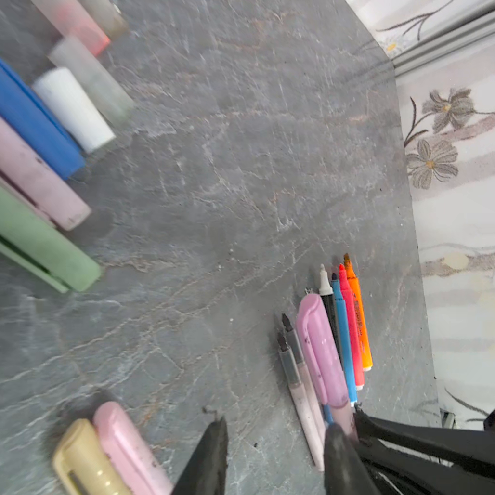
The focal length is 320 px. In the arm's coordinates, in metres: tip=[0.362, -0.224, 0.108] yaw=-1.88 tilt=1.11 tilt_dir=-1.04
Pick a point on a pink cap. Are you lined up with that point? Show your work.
Pink cap: at (136, 464)
Spot straight below the gripper: (126, 406)
Offset right in the image ≈ 0.006 m
Offset up in the image ≈ -0.022 m
Image right, in the arm's axes = (cos(yaw), sin(yaw)) = (cos(-1.88), sin(-1.88)) = (-0.304, -0.953)
Image up, in the arm's axes = (-sin(yaw), cos(yaw)) = (0.953, -0.304)
Move = offset right · image right + offset up · image up = 0.006 · (-0.304, -0.953) + (-0.022) · (0.953, -0.304) = (-0.023, 0.001) m
Target = tip + move = (0.362, -0.224) + (-0.023, 0.001) = (0.339, -0.223) m
Length of the move = √((-0.023)² + 0.001²) = 0.023 m
Lined up (within 0.02 m)? 0.023 ≥ 0.02, so no
